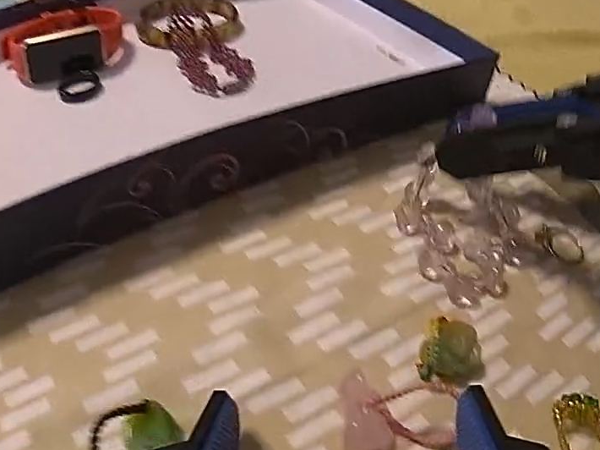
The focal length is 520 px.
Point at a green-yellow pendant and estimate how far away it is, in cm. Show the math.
Position in the image: (447, 353)
Edges: (447, 385), (458, 319)
Size in pixels = √((458 - 447)² + (385 - 319)²) = 67 px
True size ≈ 2.0 cm
Distance from the camera = focal length · true size / size in pixels = 520 · 2.0 / 67 = 15.5 cm
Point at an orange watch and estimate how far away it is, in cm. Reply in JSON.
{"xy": [62, 40], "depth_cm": 21.1}
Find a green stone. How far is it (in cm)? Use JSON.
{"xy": [582, 433], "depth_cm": 14.3}
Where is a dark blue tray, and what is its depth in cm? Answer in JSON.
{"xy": [172, 163], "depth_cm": 15.9}
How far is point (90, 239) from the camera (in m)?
0.16
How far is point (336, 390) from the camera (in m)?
0.14
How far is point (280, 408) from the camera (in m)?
0.14
